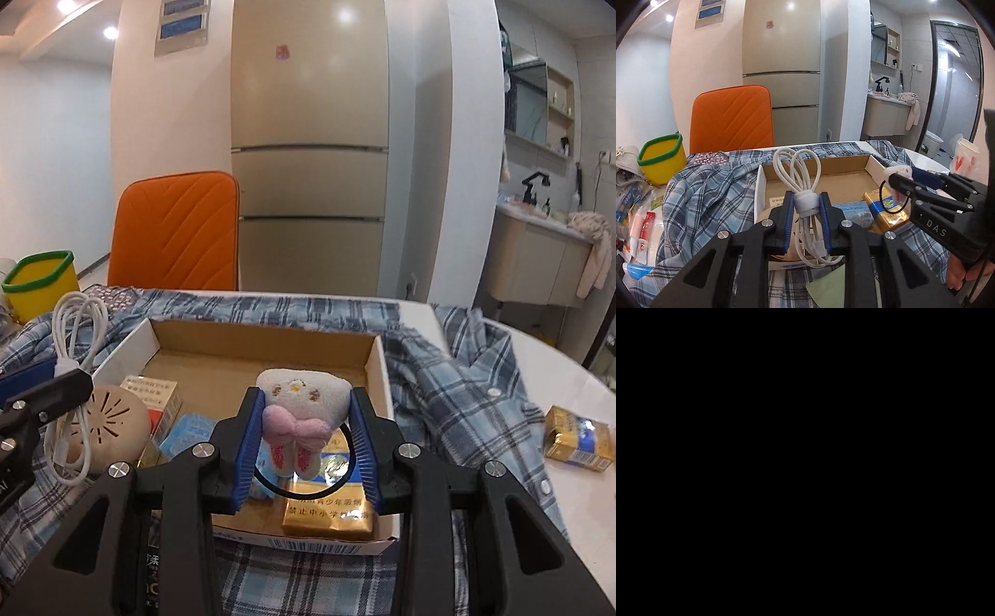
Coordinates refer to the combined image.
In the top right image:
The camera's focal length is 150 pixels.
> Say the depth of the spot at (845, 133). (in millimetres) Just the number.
1276
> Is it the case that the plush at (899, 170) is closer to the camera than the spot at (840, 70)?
yep
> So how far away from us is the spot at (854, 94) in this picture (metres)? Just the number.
1.10
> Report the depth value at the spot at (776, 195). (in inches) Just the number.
10
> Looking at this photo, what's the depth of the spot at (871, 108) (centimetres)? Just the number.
126
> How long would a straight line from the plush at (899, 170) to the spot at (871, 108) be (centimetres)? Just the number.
132
